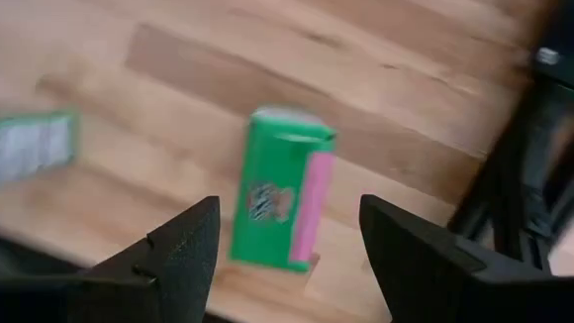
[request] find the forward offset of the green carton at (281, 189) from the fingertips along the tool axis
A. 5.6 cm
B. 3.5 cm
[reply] B
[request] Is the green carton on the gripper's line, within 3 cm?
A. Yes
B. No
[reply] A
